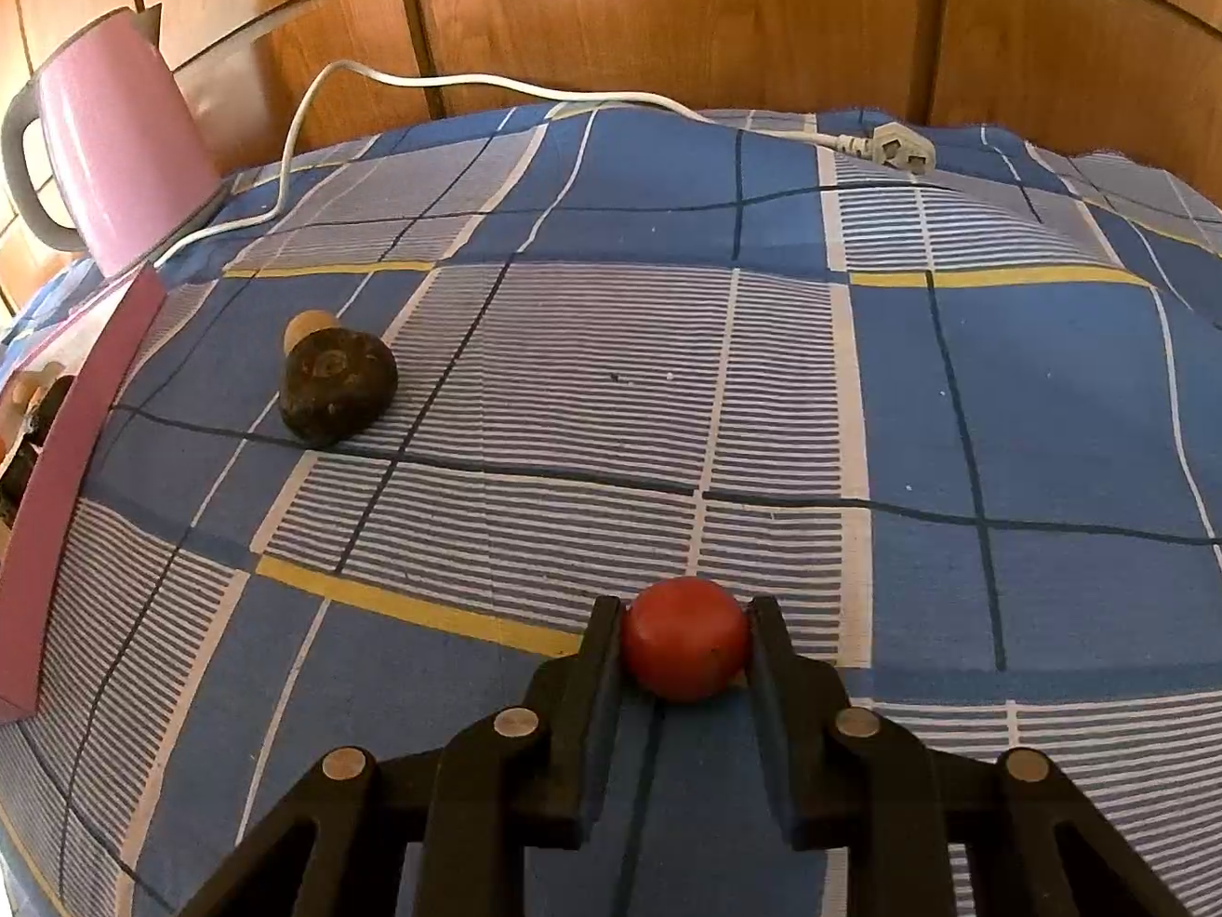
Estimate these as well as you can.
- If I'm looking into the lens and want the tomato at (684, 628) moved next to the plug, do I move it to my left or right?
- left
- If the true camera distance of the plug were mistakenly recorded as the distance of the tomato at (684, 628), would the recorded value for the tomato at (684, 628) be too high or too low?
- too high
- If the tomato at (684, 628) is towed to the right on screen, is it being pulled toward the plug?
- yes
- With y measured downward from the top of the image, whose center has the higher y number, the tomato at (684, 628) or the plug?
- the tomato
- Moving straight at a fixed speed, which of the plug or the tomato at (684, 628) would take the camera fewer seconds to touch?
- the tomato
